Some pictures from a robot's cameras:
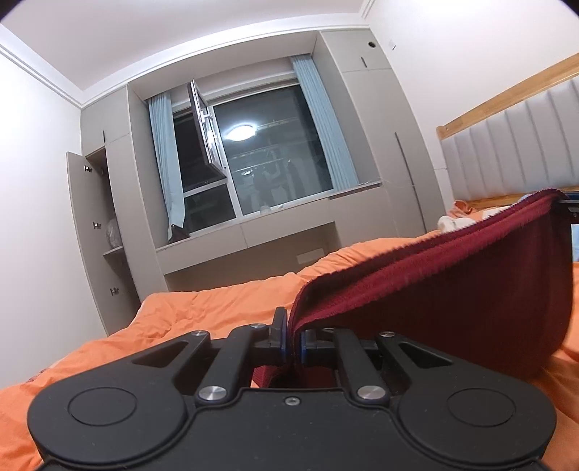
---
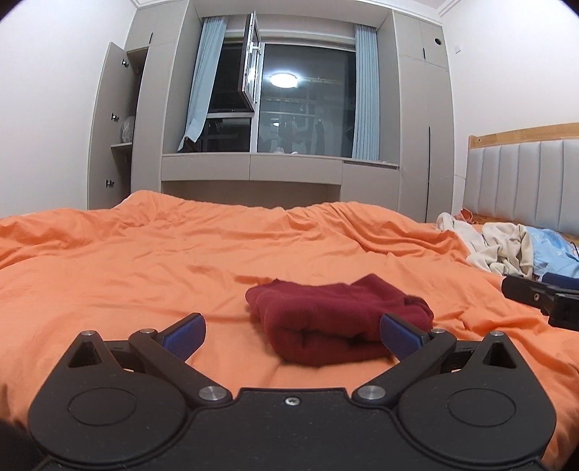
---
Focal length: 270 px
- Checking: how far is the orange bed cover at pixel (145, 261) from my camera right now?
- 0.63 m
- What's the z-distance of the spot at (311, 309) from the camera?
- 0.25 m
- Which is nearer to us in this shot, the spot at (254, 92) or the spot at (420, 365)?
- The spot at (420, 365)
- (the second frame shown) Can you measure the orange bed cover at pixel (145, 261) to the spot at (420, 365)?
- 0.71 m
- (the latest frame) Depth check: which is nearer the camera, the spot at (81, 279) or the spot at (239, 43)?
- The spot at (81, 279)
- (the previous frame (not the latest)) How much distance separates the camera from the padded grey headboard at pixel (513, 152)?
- 0.93 m
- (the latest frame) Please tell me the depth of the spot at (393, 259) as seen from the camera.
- 0.75 m
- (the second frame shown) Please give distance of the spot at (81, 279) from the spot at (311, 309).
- 0.51 m
